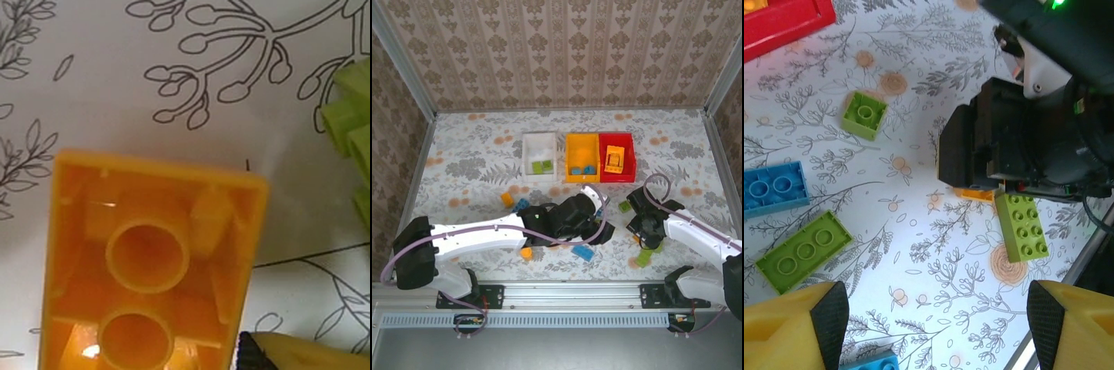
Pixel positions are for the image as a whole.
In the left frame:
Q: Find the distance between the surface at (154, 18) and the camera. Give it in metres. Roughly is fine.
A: 0.09
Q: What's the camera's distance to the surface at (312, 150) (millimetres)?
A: 102
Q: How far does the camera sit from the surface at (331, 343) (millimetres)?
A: 116
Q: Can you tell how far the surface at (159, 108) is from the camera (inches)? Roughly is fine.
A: 4
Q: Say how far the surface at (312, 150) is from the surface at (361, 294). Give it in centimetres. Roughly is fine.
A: 3
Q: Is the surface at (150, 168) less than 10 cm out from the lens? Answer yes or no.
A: Yes.
